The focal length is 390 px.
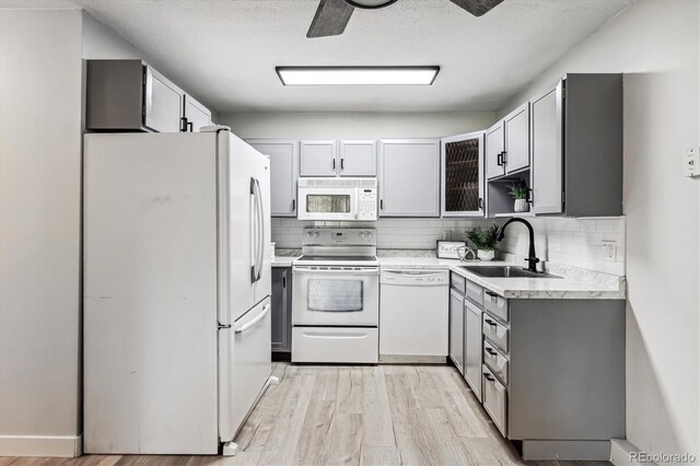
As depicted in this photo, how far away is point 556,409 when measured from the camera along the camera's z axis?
209 cm

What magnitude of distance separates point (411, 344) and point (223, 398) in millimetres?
1870

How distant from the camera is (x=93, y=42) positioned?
7.34 ft

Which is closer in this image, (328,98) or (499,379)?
(499,379)

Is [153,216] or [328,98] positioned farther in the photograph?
[328,98]

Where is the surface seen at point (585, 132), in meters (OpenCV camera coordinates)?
(1.29, -0.55, 2.11)

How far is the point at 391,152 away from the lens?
3.93 metres

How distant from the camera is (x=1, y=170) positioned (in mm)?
2131

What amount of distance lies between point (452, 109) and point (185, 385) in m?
3.50

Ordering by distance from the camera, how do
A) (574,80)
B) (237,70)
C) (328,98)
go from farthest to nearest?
(328,98)
(237,70)
(574,80)

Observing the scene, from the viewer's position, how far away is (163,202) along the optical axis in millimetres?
2109

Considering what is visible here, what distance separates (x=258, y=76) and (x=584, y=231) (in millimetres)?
2672

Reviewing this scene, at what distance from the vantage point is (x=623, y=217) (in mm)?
2131

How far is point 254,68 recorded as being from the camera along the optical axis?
9.81 feet

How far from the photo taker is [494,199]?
3422 mm

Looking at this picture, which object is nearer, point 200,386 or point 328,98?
point 200,386

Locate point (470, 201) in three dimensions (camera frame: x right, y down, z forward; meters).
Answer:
(1.14, -0.29, 3.65)

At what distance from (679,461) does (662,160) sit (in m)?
1.39

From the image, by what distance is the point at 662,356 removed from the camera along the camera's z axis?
6.10 feet

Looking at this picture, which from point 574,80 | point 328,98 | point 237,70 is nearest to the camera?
point 574,80

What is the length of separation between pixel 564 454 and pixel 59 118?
3.32 m

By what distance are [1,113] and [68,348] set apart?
53.1 inches

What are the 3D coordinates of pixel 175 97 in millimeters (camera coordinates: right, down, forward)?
(-1153, -892, 2551)
